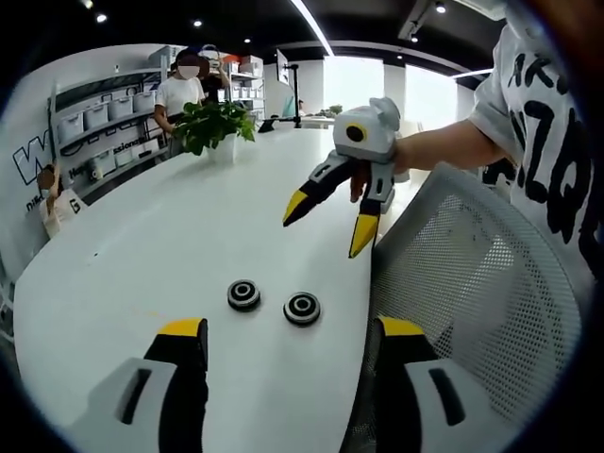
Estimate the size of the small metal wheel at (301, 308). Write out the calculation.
True size: about 4.0 cm
Edges: (290, 297), (314, 321)
Apparent size = sqrt((314 - 290)^2 + (321 - 297)^2) = 34 px
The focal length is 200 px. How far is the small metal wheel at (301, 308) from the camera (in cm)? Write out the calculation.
Distance = focal length * true size / apparent size = 200 * 4.0 / 34 = 23.5 cm
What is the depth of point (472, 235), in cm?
15.9
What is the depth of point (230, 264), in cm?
30.4
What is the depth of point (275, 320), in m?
0.23
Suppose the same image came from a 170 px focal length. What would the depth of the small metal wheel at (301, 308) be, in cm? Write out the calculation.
Distance = focal length * true size / apparent size = 170 * 4.0 / 34 = 20.0 cm
